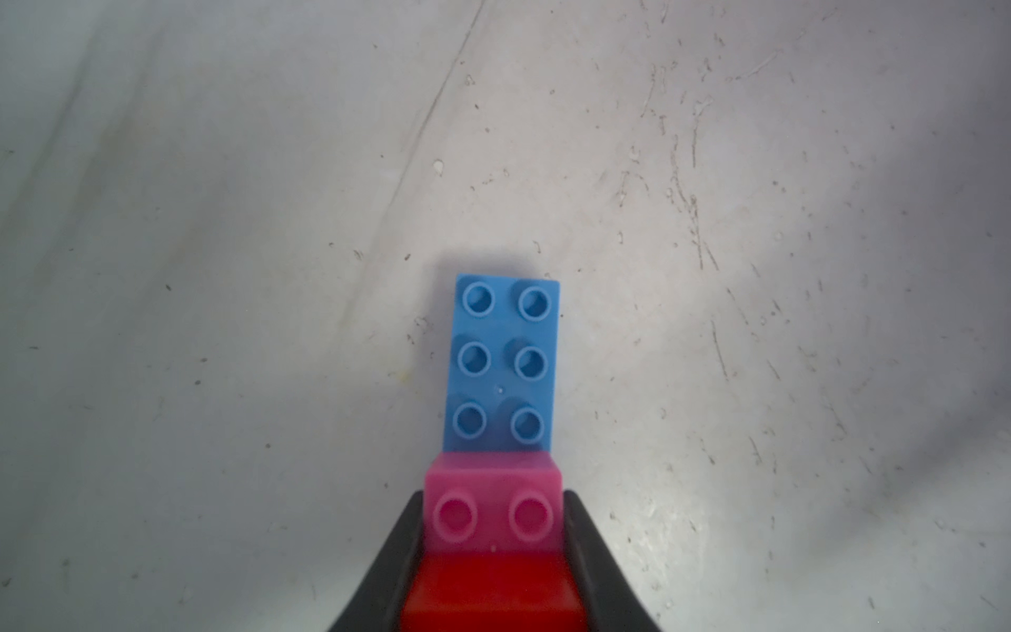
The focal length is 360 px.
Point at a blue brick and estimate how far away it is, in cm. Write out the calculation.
Pixel: (500, 387)
Endpoints: (449, 362), (554, 369)
Apparent size = sqrt((554 - 449)^2 + (369 - 362)^2) = 105 px
Physical size ≈ 3.0 cm
Depth = focal length * physical size / apparent size = 360 * 3.0 / 105 = 10.3 cm
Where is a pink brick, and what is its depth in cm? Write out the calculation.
Pixel: (493, 494)
Endpoints: (423, 502), (561, 501)
Apparent size = sqrt((561 - 423)^2 + (502 - 501)^2) = 138 px
Physical size ≈ 3.3 cm
Depth = focal length * physical size / apparent size = 360 * 3.3 / 138 = 8.6 cm
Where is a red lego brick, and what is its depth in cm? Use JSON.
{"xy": [472, 591], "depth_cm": 6.9}
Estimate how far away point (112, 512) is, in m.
0.12
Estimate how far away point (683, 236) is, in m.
0.12
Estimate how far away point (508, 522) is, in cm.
8.3
